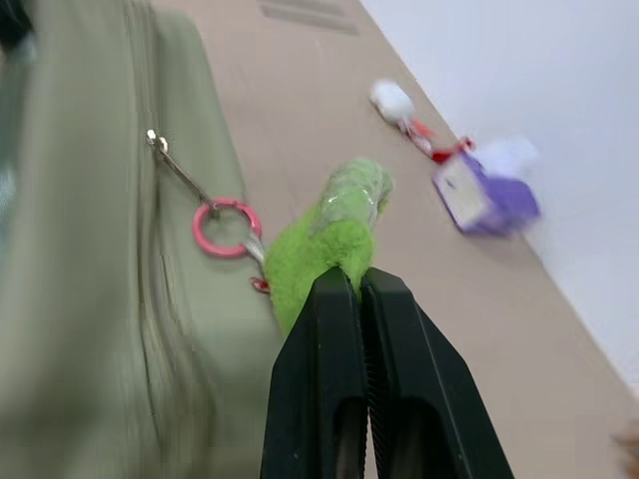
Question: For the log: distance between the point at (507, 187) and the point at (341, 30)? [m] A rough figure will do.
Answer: The distance is about 0.41 m.

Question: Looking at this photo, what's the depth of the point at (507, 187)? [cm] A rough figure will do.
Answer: 49 cm, roughly.

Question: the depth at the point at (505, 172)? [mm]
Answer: 498 mm or so.

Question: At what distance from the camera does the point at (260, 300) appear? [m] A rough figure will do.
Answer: Around 0.12 m.

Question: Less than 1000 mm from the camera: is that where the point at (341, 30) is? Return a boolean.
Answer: True

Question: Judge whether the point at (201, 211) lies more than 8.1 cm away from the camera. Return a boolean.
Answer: True

